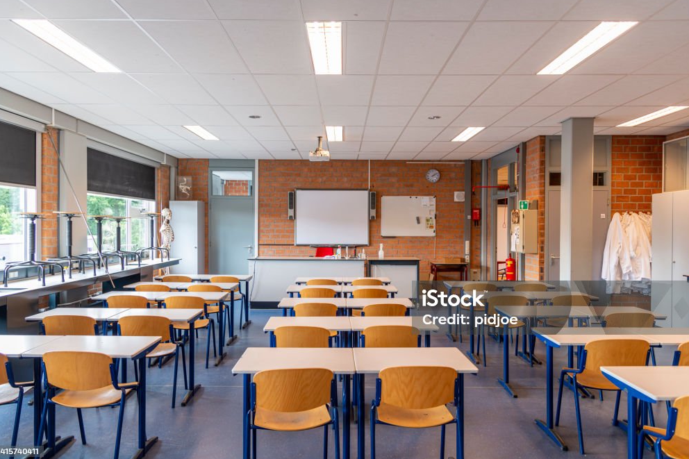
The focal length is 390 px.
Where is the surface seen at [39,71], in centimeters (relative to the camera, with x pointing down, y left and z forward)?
(-146, 281, 355)

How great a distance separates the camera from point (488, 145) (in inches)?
265

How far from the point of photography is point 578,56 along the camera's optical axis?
125 inches

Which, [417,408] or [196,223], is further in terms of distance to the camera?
[196,223]

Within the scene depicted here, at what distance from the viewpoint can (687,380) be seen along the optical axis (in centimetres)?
205

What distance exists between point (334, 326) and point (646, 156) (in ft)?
19.7

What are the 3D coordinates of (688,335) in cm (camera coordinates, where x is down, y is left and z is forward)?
(80, -261, 295)

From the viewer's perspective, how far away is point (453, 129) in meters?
5.59

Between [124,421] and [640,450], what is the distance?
3327mm

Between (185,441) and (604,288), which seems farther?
(604,288)

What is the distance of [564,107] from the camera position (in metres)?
4.55

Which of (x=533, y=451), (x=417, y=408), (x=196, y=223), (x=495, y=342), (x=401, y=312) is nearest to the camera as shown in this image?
(x=417, y=408)

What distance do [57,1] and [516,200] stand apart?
21.7 ft

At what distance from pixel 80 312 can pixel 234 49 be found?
8.96 ft

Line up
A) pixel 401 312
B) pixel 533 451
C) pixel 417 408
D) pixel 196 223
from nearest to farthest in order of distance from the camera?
1. pixel 417 408
2. pixel 533 451
3. pixel 401 312
4. pixel 196 223

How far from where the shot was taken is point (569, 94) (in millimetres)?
4054

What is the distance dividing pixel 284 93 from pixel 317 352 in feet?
9.06

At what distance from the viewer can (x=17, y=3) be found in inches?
95.2

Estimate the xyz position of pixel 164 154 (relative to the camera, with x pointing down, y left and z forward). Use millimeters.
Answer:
(-1490, 3583, 7657)

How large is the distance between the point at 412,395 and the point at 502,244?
9481 millimetres

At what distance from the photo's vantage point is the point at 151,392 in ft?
11.2

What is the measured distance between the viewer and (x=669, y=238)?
5184mm

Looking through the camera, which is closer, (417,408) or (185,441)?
(417,408)
